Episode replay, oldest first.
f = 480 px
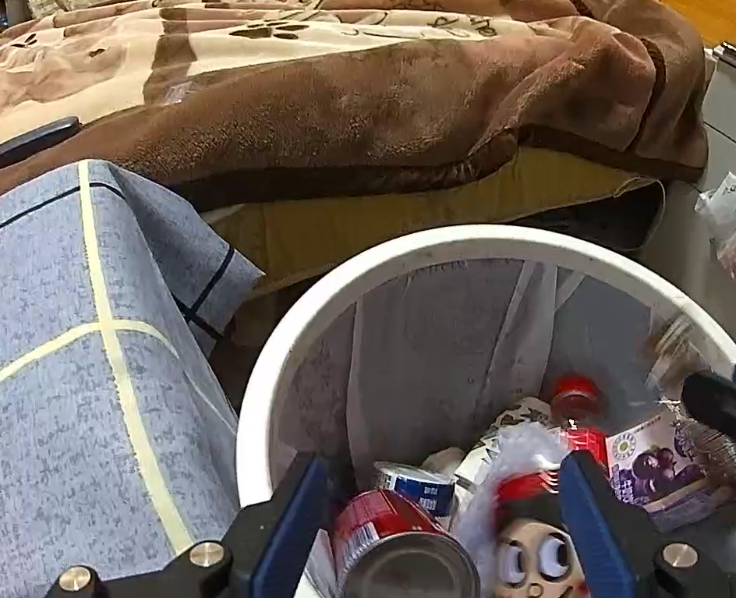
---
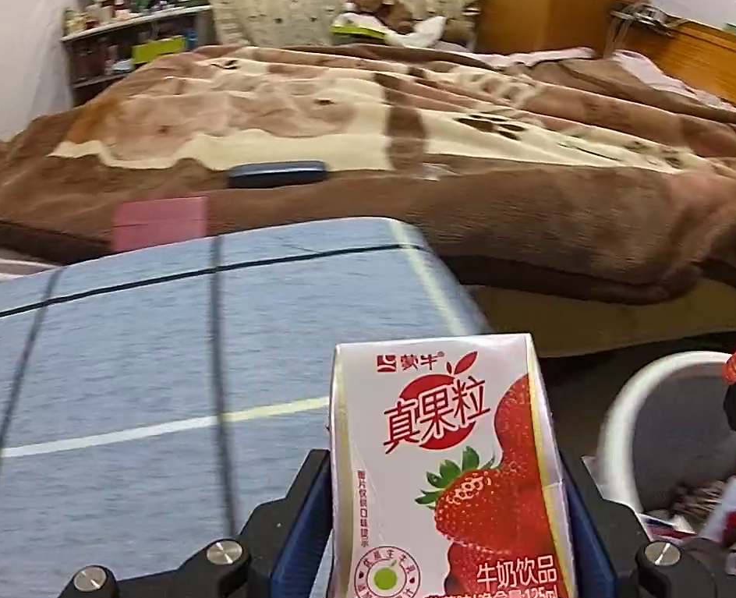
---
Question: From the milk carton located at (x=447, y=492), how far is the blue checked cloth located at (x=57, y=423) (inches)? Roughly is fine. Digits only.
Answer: 11

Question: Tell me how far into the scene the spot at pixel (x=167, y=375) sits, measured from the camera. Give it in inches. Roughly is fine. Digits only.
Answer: 11

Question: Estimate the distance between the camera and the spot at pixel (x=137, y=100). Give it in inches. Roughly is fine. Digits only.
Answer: 33

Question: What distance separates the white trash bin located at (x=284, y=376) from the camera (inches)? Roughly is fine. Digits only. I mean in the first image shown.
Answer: 7

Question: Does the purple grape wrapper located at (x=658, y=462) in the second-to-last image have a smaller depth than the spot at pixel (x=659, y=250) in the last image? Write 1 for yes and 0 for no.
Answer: 1

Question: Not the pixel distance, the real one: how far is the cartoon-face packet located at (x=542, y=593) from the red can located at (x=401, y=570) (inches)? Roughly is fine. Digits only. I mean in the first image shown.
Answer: 2

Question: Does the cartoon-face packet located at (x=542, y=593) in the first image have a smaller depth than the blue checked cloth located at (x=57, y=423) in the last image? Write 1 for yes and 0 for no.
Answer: 1

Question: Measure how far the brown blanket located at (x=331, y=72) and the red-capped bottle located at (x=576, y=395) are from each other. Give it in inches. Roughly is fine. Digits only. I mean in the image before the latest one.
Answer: 18

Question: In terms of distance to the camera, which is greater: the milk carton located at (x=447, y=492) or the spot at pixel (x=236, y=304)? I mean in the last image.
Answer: spot at pixel (x=236, y=304)

